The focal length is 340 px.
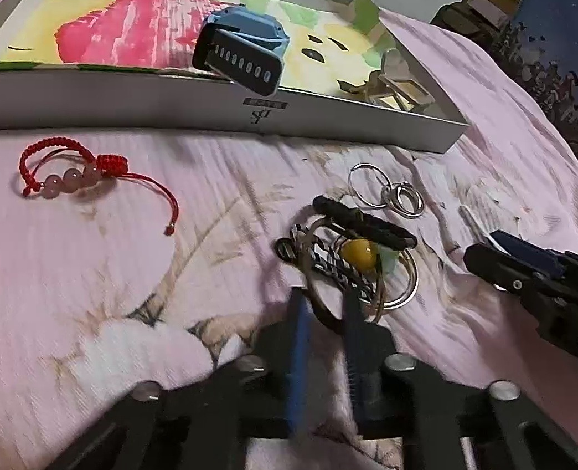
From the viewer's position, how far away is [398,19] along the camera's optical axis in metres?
0.487

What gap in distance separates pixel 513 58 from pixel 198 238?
1492 millimetres

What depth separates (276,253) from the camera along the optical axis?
0.133m

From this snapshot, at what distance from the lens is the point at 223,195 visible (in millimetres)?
142

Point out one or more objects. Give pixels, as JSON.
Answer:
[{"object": "thin metal bangle", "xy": [397, 296]}, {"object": "red cord bracelet", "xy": [73, 174]}]

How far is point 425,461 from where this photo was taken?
0.154ft

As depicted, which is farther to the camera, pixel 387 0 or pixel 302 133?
pixel 387 0

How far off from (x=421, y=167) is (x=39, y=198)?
0.217 meters

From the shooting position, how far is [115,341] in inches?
3.26

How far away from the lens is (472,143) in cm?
29.5

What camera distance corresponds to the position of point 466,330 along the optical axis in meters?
0.155

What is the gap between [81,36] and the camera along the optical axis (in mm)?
171

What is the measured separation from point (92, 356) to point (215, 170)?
0.097 m

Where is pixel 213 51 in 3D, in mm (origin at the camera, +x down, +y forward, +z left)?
(-85, 142, 37)

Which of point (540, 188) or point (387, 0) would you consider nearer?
point (540, 188)

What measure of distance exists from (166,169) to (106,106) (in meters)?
0.044

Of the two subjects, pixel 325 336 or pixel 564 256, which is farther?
pixel 564 256

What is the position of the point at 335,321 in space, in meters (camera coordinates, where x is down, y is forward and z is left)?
(0.031, 0.118, -0.016)
